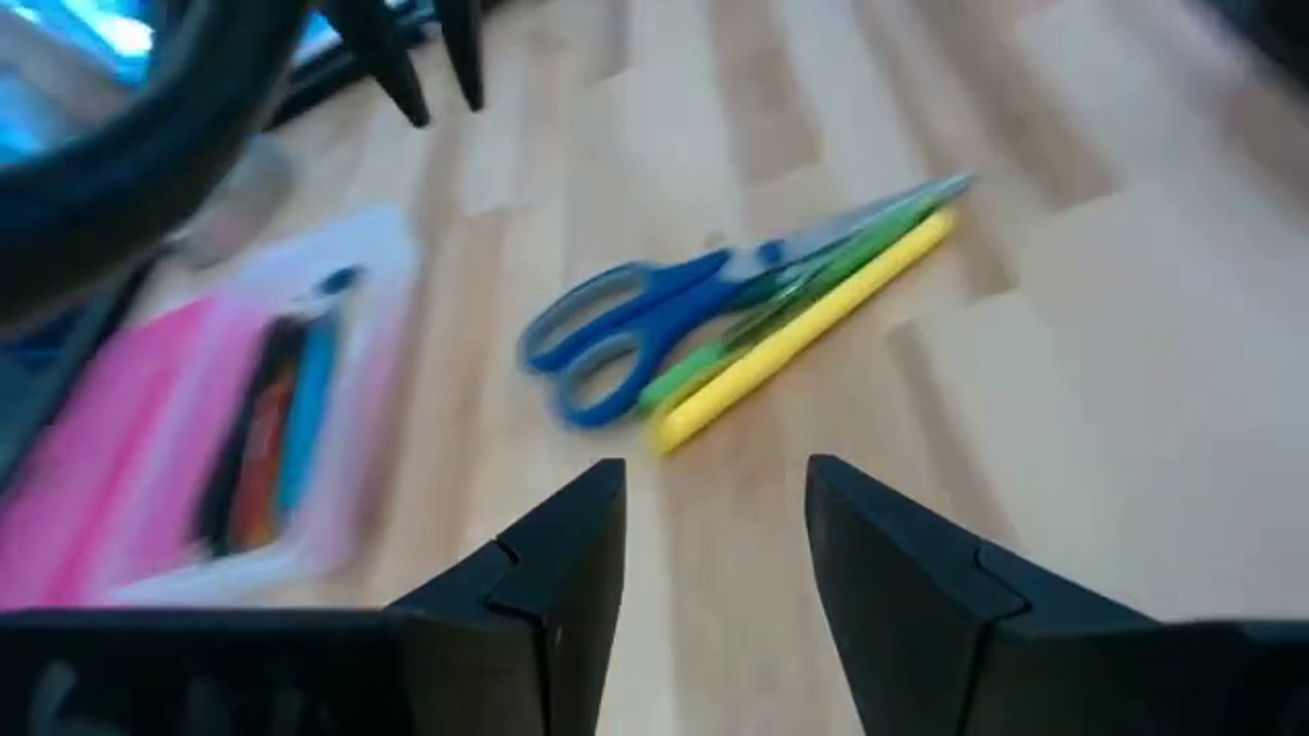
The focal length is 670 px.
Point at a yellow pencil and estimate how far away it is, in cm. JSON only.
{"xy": [743, 377], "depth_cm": 23.8}
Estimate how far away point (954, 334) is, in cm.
22.1
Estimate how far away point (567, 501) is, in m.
0.087
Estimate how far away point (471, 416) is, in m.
0.304
